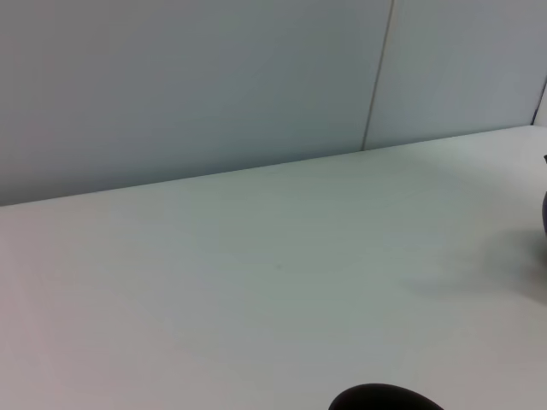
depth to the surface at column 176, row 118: 44.5 cm
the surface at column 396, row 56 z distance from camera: 57.9 cm
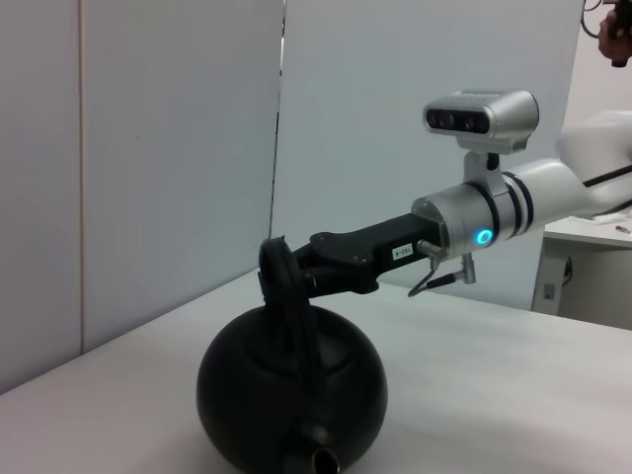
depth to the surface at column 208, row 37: 70.9 cm
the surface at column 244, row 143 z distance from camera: 82.8 cm
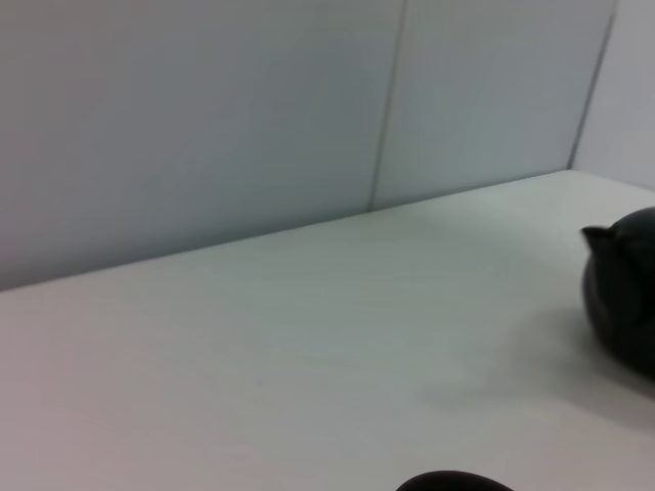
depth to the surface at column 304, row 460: 26.7 cm
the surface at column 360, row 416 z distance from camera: 29.8 cm
